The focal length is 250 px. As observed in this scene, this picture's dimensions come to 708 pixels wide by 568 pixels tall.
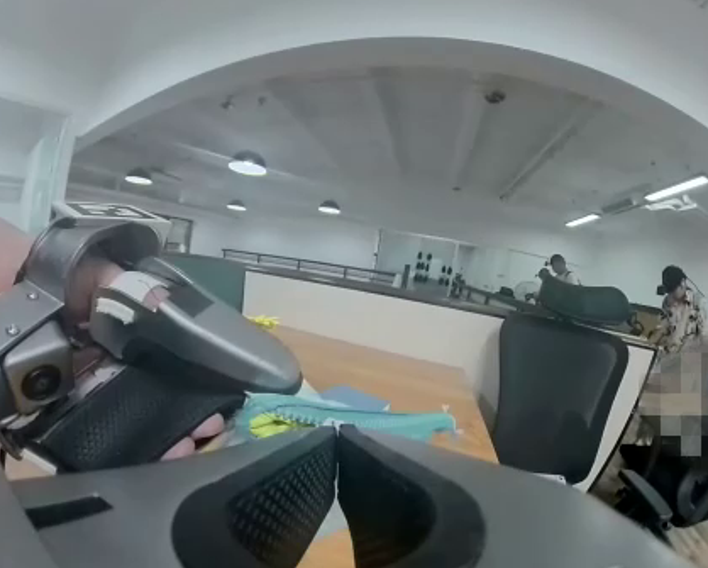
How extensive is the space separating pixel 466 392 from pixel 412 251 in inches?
206.71

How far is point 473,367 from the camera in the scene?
0.849m

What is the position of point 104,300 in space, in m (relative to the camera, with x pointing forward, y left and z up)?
(0.091, 0.118, -0.006)

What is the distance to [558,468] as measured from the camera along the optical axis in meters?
0.618

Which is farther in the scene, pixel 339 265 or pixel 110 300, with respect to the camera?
pixel 339 265

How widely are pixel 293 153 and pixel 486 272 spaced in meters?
4.629

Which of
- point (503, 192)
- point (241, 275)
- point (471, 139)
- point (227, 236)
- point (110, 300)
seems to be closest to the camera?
point (110, 300)

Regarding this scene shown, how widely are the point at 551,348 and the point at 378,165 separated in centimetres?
476.4

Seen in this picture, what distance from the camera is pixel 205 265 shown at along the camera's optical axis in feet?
3.493

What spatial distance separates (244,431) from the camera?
103 millimetres

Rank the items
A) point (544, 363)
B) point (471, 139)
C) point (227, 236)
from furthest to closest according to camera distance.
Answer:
point (227, 236) > point (471, 139) > point (544, 363)

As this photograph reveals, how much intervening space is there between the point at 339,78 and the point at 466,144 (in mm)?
2157

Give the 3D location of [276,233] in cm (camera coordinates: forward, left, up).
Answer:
(590.2, 182.2, 122.3)

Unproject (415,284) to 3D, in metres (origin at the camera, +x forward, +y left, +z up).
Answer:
(5.843, -1.425, 0.005)

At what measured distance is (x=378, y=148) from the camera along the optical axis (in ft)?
13.694

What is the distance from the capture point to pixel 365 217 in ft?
18.417

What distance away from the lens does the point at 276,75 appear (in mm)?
1261

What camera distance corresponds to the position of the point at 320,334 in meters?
0.995

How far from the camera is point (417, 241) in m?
5.666

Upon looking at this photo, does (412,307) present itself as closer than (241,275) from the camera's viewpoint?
Yes

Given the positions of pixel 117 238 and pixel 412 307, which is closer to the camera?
pixel 117 238

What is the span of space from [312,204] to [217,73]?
14.764 feet

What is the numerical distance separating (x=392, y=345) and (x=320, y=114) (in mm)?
3701
